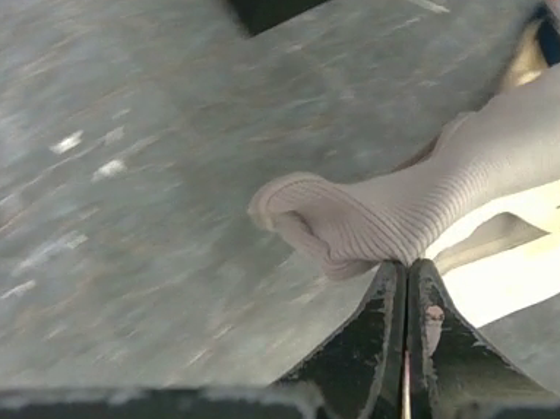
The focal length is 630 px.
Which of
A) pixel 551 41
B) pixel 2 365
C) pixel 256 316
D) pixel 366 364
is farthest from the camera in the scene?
pixel 551 41

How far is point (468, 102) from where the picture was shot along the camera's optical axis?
420 millimetres

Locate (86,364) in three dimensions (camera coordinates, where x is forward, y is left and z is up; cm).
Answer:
(34.3, 9.3, -7.7)

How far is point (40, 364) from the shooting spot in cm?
33.9

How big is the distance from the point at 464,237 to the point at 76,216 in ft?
0.787

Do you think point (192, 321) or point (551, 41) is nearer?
point (192, 321)

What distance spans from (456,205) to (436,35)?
297 millimetres

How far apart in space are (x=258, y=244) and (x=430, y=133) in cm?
13.6

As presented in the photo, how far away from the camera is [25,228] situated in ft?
1.138

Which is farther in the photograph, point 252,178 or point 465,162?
point 252,178

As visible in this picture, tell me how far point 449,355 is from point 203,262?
0.936 ft

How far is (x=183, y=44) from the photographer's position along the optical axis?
37.9cm

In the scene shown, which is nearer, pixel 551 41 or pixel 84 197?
pixel 84 197

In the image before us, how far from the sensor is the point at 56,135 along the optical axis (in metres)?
0.357

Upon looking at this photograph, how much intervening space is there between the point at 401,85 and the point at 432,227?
0.908ft

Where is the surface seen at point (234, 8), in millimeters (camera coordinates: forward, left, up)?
(384, 25, 119)

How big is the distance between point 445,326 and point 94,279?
0.918ft

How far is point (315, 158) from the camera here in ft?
1.272

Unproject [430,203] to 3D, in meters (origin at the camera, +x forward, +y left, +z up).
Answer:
(0.154, -0.038, 0.001)

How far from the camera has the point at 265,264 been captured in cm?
37.1

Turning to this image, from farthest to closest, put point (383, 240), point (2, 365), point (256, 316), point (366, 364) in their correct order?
point (256, 316), point (2, 365), point (383, 240), point (366, 364)

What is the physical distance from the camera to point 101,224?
0.355 m

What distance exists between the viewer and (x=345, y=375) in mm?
81
